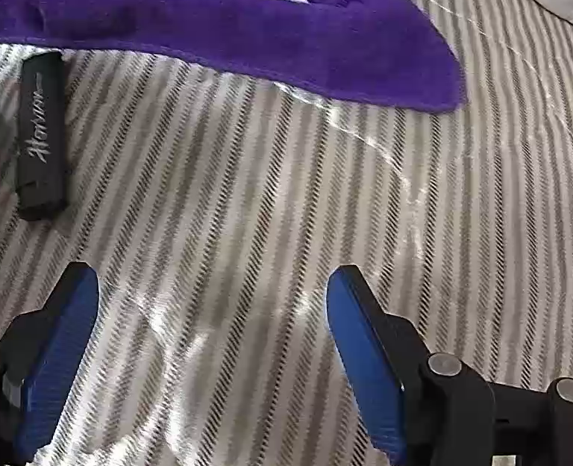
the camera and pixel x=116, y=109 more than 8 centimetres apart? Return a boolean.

true

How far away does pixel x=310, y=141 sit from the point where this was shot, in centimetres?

about 18.0 centimetres

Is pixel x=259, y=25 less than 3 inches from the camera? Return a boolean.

false

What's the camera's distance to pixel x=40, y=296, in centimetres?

about 15.0 centimetres

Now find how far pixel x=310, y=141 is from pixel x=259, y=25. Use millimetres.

about 50 millimetres

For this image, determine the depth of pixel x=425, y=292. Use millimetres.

about 163 millimetres

